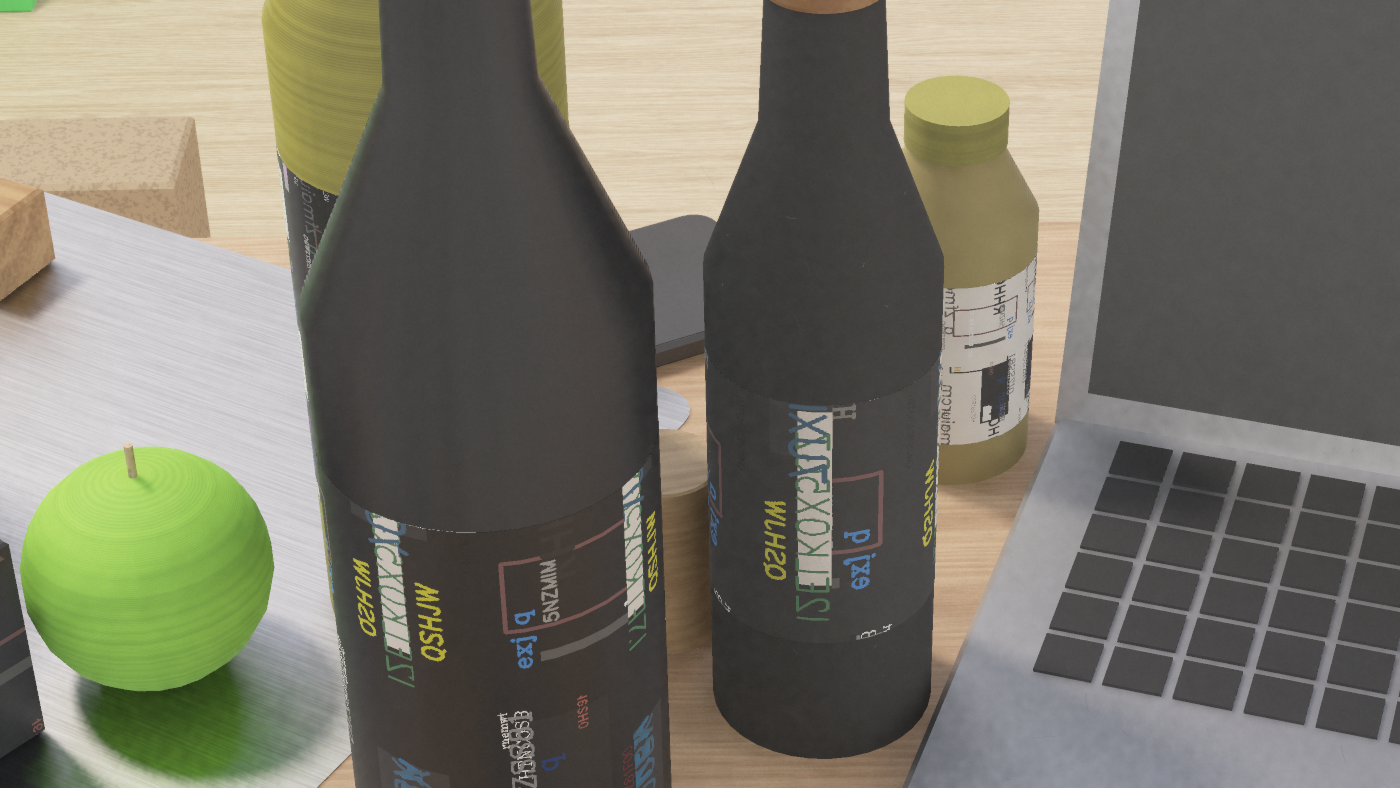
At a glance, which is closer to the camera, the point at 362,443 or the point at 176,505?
the point at 362,443

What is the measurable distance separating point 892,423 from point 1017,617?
109mm

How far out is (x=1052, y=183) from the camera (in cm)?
264.6

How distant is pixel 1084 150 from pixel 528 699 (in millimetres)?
2114

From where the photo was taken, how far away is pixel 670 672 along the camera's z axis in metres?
0.804

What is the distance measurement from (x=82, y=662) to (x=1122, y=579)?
0.942 feet

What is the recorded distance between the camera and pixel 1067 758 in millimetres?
754

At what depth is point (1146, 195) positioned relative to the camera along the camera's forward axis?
85.7cm

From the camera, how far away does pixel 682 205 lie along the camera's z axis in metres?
2.628

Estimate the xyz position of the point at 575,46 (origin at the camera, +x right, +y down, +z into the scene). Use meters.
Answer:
(-0.124, -0.346, 2.886)

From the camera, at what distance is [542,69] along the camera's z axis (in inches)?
28.46

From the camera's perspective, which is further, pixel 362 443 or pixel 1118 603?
pixel 1118 603

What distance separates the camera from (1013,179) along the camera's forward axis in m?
0.834

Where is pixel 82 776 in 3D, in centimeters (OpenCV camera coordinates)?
(-16.5, 10.2, 77.3)

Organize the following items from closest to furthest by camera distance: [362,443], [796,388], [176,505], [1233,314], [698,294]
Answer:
[362,443] < [796,388] < [176,505] < [1233,314] < [698,294]

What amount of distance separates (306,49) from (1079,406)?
285mm

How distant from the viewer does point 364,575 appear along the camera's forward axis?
0.631 metres

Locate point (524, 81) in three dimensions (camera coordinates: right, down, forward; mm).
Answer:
(-35, -63, 584)

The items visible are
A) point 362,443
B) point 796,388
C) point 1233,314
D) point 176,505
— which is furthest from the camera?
point 1233,314

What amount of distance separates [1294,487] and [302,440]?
11.89 inches

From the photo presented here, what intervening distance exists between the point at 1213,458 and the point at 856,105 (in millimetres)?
231

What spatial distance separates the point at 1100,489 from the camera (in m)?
0.850
